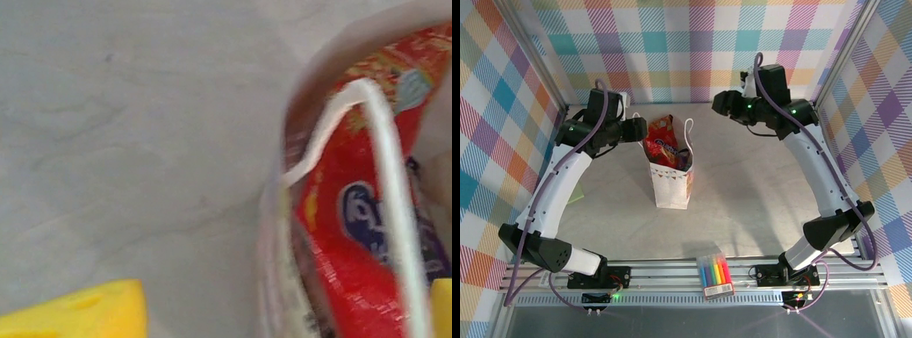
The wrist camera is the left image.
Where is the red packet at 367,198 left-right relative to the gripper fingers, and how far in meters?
right: 0.040m

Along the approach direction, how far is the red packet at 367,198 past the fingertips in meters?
0.117m

